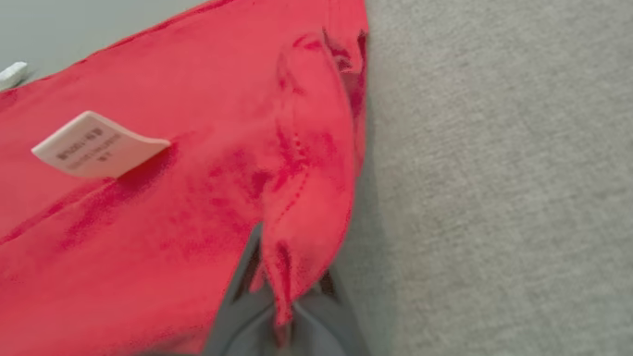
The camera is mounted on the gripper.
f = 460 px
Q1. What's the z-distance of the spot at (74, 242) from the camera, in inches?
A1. 6.6

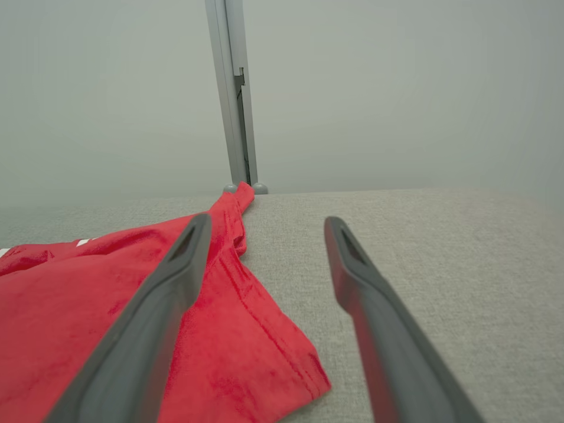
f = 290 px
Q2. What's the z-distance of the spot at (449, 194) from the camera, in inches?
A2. 15.1

